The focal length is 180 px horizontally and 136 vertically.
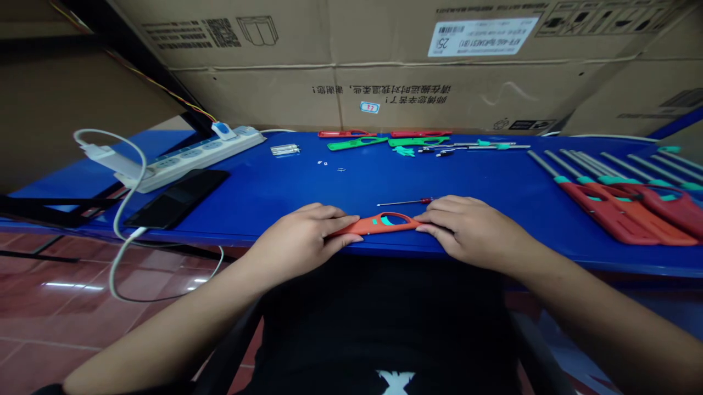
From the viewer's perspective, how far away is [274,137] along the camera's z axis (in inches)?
17.87

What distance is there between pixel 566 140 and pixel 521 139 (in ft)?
0.305

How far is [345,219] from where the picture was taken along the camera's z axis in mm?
228

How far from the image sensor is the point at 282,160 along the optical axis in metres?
0.388

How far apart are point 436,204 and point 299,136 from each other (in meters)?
0.413

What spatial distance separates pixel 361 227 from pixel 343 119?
14.66 inches

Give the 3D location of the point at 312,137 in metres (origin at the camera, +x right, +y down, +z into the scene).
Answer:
(-0.116, -0.206, 0.455)

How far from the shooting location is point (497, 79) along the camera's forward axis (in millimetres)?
332

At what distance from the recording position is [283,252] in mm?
173

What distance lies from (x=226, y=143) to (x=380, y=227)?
40.9 cm

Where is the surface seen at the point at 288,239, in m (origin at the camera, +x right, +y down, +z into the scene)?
(-0.069, 0.055, 0.176)

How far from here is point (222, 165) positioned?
1.243ft

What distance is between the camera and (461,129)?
44.3 cm

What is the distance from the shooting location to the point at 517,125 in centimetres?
42.0

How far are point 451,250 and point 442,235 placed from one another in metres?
0.024

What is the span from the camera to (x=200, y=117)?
452mm

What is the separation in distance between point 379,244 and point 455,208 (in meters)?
0.116

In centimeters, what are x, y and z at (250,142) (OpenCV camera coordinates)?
(-24.9, -17.1, 41.1)
